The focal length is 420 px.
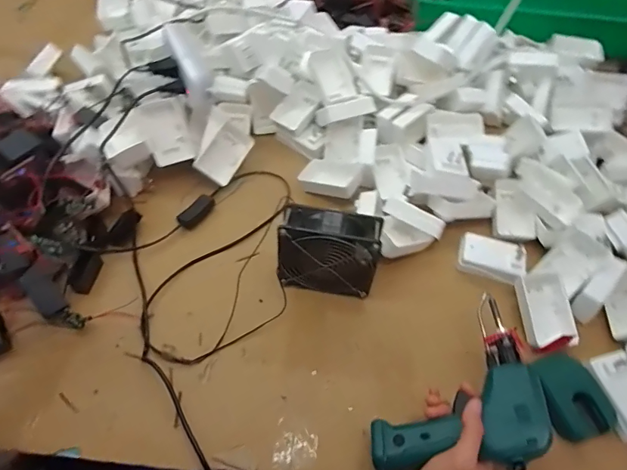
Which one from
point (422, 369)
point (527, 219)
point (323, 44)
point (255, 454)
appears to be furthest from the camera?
point (323, 44)

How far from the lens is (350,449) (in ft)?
1.464

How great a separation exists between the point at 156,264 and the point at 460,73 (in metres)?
0.573

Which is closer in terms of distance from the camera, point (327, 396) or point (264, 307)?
point (327, 396)

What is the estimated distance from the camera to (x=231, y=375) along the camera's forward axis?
1.609 feet

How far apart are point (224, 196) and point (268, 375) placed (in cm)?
28.3

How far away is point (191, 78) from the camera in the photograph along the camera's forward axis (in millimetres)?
610

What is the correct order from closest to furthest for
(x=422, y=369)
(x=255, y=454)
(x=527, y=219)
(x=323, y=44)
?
(x=255, y=454)
(x=422, y=369)
(x=527, y=219)
(x=323, y=44)

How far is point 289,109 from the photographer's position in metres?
0.713

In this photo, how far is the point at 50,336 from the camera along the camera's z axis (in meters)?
0.504

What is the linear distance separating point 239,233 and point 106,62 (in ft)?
1.458

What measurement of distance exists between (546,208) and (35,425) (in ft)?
2.312

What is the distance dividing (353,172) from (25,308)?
0.457 meters

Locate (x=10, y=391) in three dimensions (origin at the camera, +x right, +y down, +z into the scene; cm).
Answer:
(-32.5, 16.9, 46.9)

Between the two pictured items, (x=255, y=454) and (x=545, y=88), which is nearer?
(x=255, y=454)

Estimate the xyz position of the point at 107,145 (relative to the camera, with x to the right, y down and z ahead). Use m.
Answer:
(-0.286, -0.125, 0.602)

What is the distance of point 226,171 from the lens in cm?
65.7

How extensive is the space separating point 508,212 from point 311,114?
0.349 metres

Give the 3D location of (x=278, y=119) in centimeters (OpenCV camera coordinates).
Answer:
(-5.6, -18.9, 69.6)

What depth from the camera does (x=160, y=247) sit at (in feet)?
1.918

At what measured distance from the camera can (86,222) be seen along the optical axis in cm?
58.9

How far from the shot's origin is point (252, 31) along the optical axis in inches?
27.44

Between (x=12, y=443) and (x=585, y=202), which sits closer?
(x=12, y=443)
